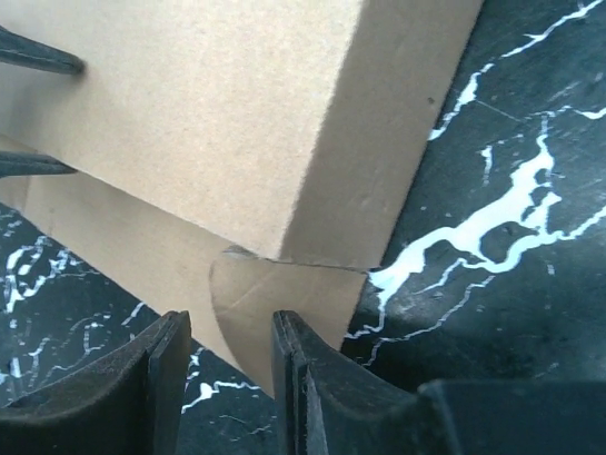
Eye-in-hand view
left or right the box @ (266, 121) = Right
